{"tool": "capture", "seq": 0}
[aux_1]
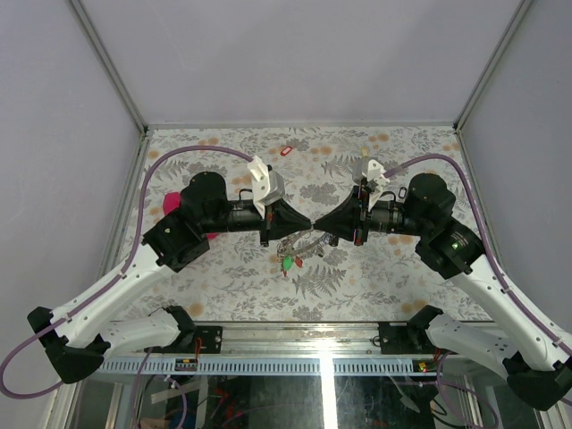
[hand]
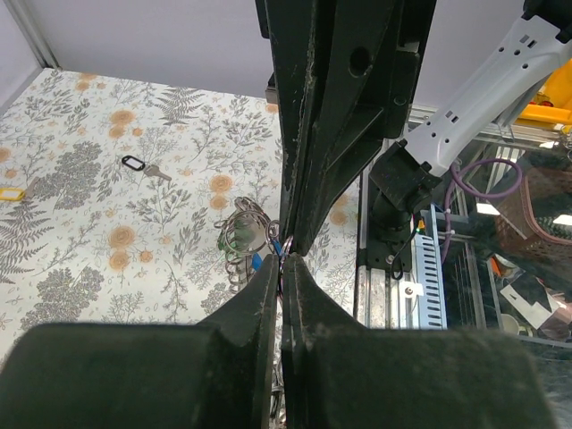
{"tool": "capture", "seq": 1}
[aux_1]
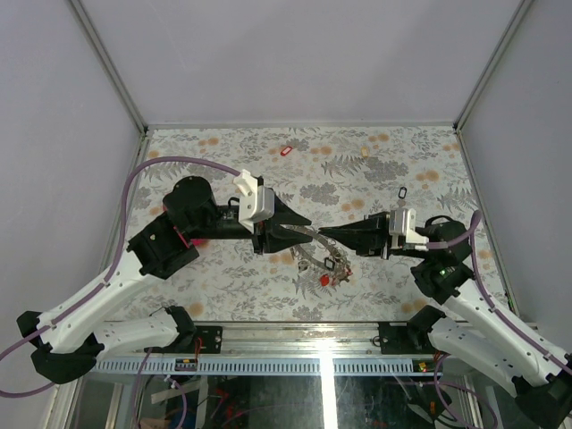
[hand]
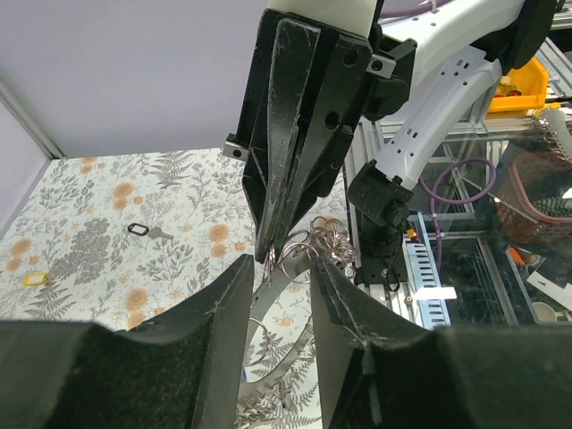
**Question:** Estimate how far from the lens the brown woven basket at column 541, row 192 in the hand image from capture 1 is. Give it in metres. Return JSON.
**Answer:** {"value_m": 0.639}

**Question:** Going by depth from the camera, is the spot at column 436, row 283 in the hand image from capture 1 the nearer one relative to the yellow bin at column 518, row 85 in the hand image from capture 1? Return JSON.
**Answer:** {"value": true}

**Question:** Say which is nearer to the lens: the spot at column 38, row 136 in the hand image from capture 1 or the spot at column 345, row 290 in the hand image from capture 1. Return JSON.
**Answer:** {"value": "spot at column 345, row 290 in the hand image from capture 1"}

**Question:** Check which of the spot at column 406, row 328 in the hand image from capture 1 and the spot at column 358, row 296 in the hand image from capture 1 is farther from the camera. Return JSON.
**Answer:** {"value": "spot at column 358, row 296 in the hand image from capture 1"}

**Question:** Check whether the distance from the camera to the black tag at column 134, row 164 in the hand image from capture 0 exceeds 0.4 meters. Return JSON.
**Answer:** {"value": true}

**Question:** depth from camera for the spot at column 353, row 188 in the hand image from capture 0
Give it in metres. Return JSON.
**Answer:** {"value_m": 0.623}

